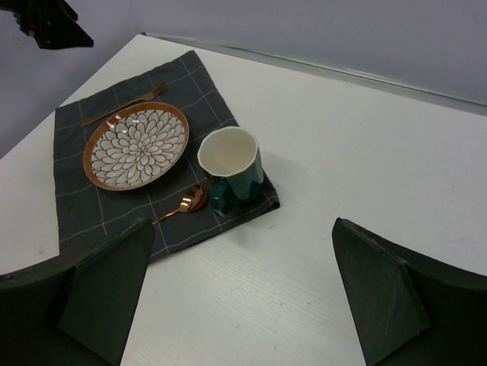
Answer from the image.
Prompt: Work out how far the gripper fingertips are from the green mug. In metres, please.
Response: Estimated at 0.271 m.

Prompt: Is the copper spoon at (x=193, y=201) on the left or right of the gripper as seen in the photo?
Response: I'd say left.

